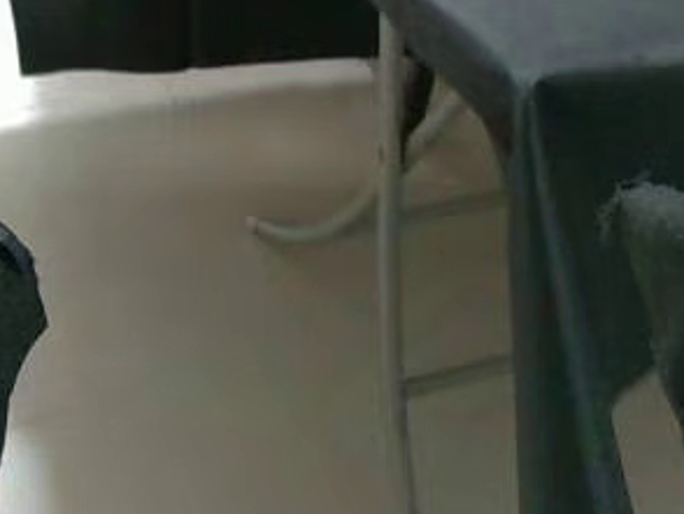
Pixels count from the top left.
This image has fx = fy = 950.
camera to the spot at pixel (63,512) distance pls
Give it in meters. Roughly 0.894 meters.
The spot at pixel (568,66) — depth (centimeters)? It's about 30.0 centimeters away.
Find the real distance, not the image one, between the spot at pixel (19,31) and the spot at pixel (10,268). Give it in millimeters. Roughly 1096 millimeters in a straight line.
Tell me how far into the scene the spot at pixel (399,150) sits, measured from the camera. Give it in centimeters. I'd estimate 61.1 centimeters.
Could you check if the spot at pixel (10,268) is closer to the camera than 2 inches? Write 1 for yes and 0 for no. 0
